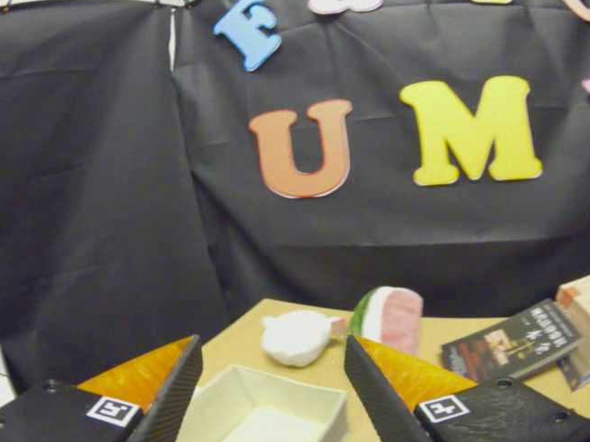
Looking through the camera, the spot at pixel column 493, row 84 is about 54 centimetres away.
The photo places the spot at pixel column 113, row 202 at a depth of 81 centimetres.
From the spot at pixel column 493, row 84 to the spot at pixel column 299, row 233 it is 76 centimetres.
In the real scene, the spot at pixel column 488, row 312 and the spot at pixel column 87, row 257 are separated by 121 centimetres, point to point.
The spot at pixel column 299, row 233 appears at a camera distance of 89 centimetres.
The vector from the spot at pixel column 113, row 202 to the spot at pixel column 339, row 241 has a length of 72 centimetres.
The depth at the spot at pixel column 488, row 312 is 66 centimetres.
